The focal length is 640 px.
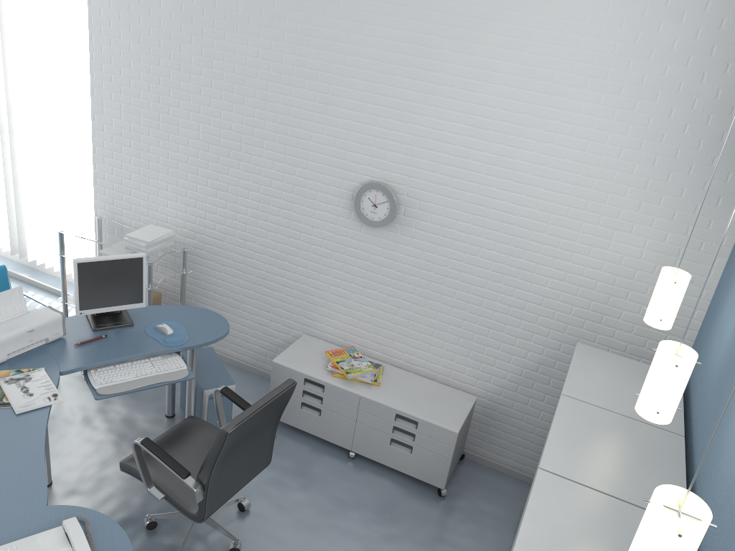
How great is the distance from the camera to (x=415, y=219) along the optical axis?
3.79 m

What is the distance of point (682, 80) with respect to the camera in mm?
3000

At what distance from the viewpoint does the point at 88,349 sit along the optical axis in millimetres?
3320

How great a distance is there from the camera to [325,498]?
3.64 metres

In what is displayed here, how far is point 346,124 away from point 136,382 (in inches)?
73.3

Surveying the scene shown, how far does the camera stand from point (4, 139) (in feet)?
16.7

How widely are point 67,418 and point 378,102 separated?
8.87 ft

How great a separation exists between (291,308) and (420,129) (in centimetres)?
155

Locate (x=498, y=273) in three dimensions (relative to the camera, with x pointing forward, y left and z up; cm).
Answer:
(368, -76, 1)

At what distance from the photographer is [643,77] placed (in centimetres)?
306

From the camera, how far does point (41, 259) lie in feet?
17.7

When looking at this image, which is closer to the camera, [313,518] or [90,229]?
[313,518]

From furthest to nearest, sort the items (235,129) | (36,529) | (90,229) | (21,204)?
(21,204) > (90,229) > (235,129) > (36,529)

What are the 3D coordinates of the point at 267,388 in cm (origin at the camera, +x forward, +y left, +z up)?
(453, 71, -80)

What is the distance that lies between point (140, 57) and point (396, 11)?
6.05ft

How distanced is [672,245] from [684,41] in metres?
0.98

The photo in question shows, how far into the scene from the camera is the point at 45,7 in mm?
4529

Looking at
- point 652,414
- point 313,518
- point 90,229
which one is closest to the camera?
point 652,414

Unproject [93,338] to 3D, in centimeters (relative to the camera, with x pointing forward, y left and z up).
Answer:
(340, 146, -34)

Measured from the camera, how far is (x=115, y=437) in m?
3.85

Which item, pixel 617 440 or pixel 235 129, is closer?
pixel 617 440

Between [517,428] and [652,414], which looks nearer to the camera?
[652,414]

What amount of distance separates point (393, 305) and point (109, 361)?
5.57ft
